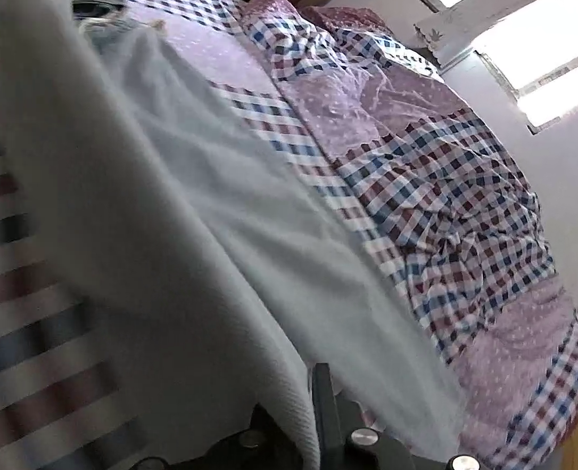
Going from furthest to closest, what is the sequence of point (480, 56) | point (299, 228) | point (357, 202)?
point (480, 56), point (357, 202), point (299, 228)

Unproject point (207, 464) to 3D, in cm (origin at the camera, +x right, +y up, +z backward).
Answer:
(-2.0, -5.2, -6.0)

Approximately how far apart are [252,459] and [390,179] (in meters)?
0.711

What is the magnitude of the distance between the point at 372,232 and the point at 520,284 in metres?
0.511

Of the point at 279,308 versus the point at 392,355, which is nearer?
the point at 279,308

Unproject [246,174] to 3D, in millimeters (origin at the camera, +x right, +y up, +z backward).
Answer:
(-59, 84, -448)

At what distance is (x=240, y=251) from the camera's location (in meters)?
0.370

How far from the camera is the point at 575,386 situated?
50.2 cm

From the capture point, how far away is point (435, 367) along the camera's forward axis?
0.587 meters

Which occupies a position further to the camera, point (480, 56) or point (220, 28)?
point (480, 56)

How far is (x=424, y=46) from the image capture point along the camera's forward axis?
1.051 meters

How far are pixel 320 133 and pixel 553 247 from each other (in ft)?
3.315

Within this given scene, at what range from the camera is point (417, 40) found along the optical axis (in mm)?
1072

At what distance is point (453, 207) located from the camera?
2.504 feet

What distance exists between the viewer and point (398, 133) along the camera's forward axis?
2.528 feet

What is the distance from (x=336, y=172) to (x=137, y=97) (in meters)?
0.430

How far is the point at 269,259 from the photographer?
1.315 ft
